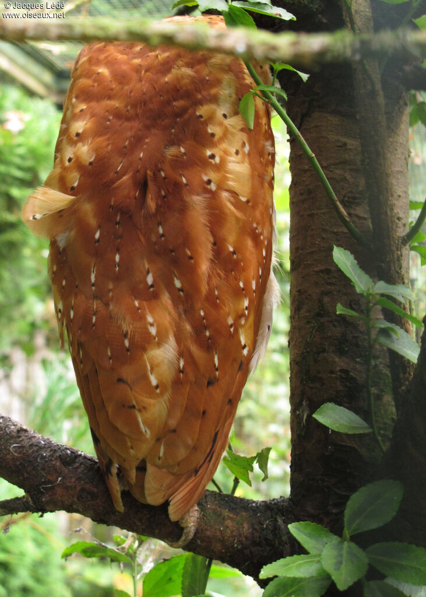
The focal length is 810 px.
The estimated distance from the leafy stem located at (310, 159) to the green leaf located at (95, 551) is 26.0 centimeters.
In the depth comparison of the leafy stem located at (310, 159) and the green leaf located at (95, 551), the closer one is the leafy stem.
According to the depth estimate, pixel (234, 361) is 41.9 centimeters from the camera.
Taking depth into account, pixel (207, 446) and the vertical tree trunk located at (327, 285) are 10.6 centimeters apart.
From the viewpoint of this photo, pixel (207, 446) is 41.7 centimeters away.
